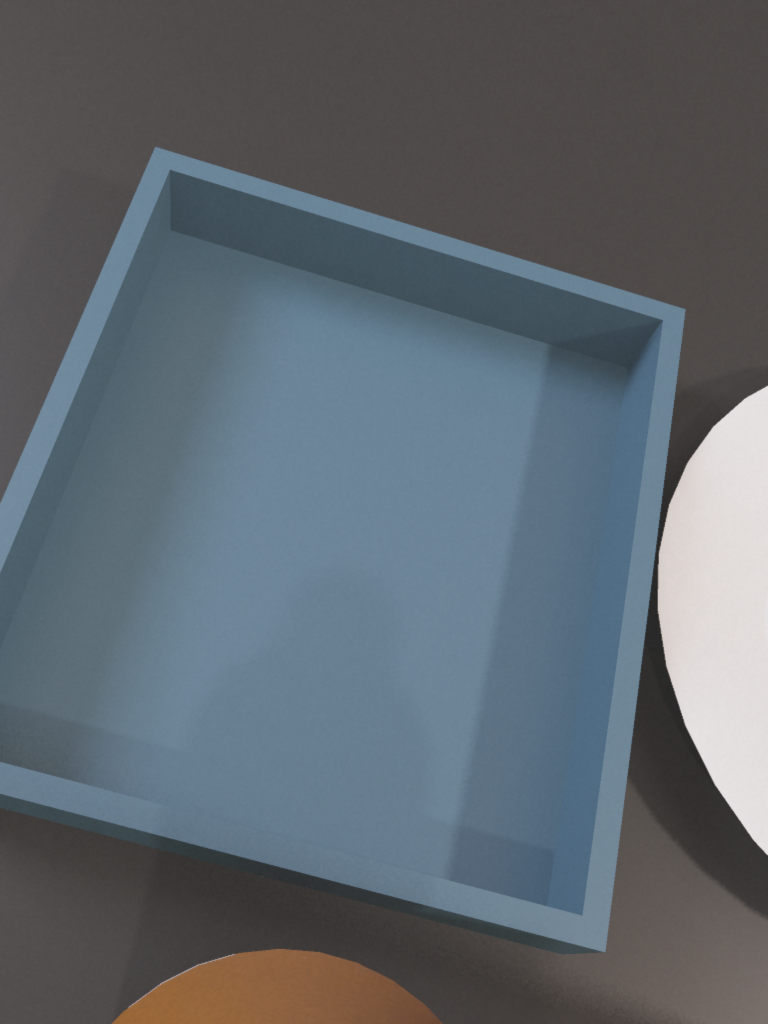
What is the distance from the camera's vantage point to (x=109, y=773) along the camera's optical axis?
0.270 metres

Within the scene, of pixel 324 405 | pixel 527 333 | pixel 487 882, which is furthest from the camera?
pixel 527 333

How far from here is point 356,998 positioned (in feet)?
0.437

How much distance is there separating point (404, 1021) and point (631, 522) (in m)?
0.188

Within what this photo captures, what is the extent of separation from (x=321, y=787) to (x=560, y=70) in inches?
11.34

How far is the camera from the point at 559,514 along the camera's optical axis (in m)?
0.324

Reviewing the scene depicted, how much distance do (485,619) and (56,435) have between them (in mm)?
130

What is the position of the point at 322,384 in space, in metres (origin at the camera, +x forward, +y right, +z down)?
(0.327, -0.019, -0.040)

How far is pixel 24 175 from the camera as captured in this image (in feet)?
1.123

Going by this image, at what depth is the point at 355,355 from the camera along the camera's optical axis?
0.334m

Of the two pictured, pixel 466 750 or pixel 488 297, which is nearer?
pixel 466 750

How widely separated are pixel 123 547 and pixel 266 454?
0.051 meters

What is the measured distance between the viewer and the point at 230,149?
361mm

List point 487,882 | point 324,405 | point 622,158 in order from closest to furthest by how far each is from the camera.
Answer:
1. point 487,882
2. point 324,405
3. point 622,158

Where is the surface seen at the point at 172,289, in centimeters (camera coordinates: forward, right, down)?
(33.1, -6.7, -7.0)

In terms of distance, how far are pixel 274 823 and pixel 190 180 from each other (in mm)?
189

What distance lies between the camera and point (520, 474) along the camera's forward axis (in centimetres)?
32.7

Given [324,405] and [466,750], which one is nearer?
[466,750]

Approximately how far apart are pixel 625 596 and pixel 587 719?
0.035 metres

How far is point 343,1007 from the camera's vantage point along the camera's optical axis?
0.426 feet

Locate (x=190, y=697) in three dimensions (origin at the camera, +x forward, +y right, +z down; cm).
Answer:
(28.1, -5.2, 5.0)

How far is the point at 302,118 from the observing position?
0.373 m
